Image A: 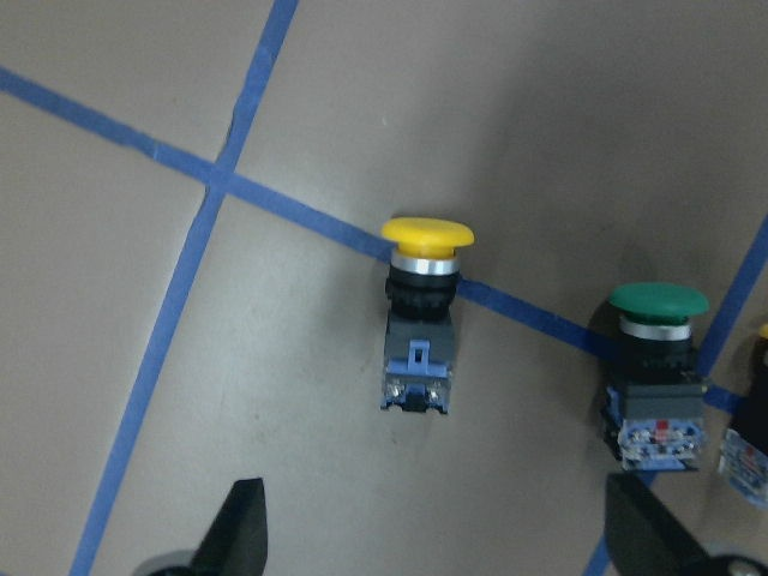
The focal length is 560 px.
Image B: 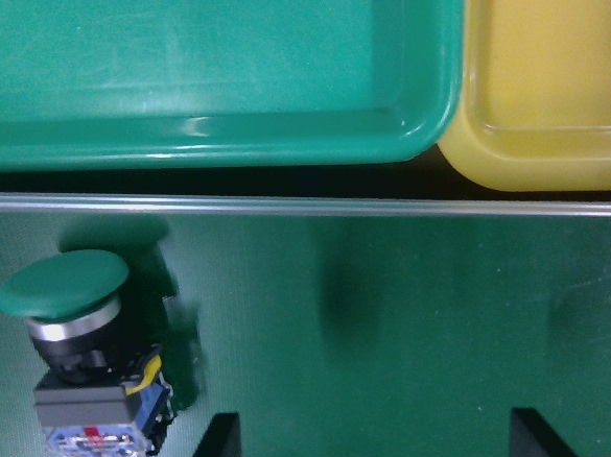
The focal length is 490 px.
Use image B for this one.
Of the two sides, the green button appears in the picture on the left.
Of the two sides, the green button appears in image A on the right.
